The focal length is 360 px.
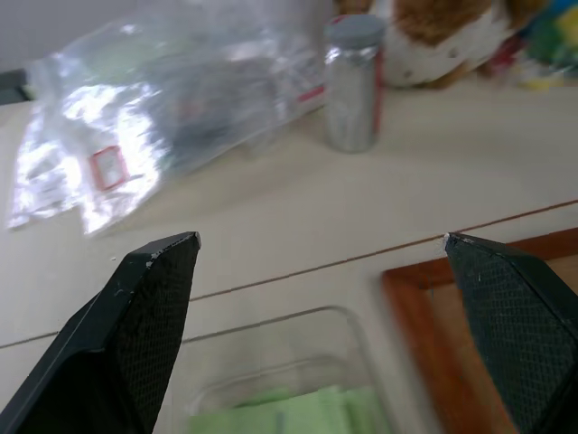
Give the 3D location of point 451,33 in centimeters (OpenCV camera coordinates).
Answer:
(14.3, -16.4, 31.1)

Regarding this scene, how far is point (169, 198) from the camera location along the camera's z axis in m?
0.344

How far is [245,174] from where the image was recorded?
358mm

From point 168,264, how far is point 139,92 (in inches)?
14.44

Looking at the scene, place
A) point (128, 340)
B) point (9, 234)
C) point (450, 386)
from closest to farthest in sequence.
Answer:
point (128, 340) < point (450, 386) < point (9, 234)

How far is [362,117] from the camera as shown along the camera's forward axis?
1.005 feet

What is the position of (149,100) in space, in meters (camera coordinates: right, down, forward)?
(-0.149, -0.126, 0.379)

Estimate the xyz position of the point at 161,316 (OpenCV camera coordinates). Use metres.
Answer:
(-0.026, 0.020, 0.074)

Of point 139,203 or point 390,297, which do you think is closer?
point 390,297

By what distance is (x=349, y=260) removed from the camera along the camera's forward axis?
268mm

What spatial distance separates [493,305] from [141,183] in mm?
320

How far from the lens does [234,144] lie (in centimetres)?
34.7

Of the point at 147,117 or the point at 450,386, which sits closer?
the point at 450,386

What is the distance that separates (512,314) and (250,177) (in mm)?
301

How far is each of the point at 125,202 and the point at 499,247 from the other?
318mm

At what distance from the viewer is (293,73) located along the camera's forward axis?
36.3 centimetres

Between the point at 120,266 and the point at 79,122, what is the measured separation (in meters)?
0.393

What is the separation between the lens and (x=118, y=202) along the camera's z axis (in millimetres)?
332

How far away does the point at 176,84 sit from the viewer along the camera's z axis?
0.385m

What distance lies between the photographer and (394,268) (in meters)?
0.256

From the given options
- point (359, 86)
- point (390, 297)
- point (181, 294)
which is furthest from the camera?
point (359, 86)

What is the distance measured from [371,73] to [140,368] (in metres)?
0.284
